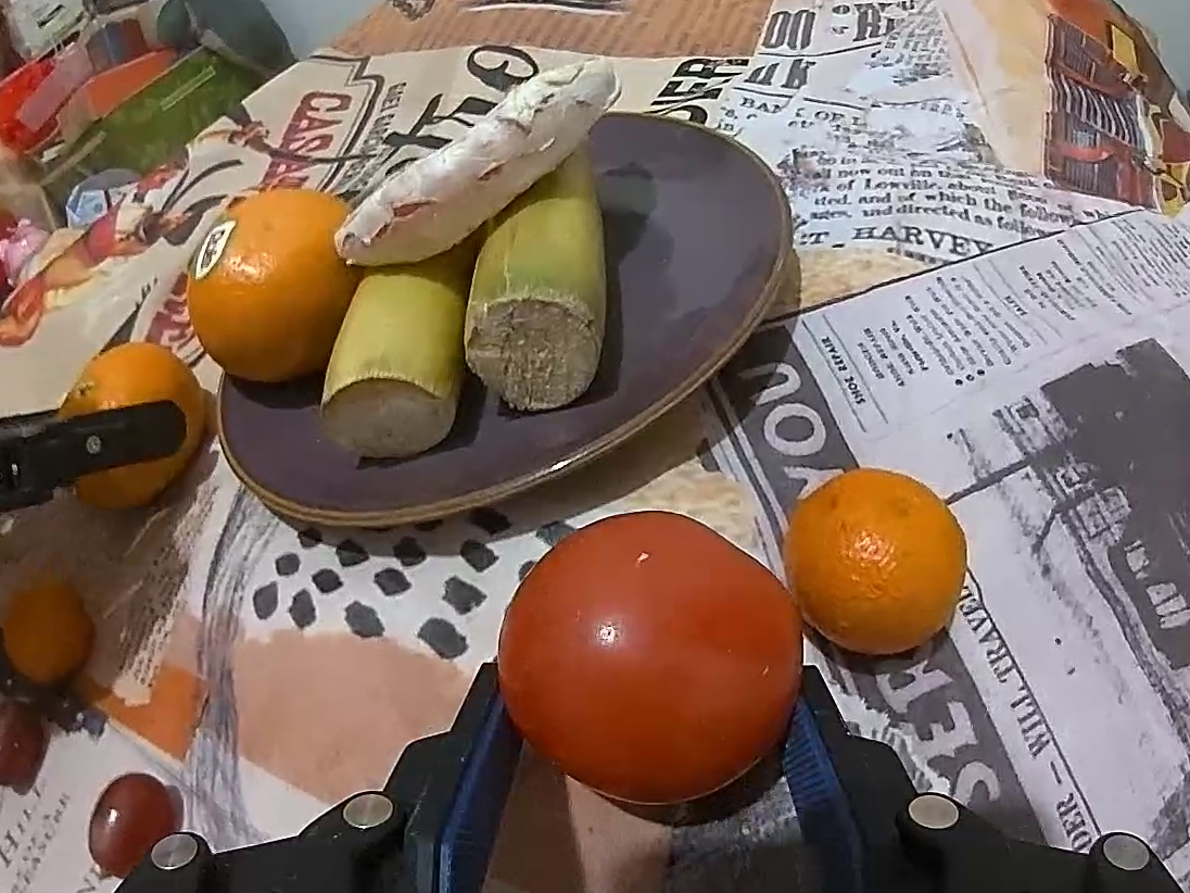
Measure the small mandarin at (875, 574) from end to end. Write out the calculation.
Actual size ≈ 3.6 cm
Edges: (875, 469), (875, 656)
Size in the image = 656 - 469 = 187 px
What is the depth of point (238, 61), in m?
1.03
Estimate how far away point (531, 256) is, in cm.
15.2
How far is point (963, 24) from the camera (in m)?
0.27
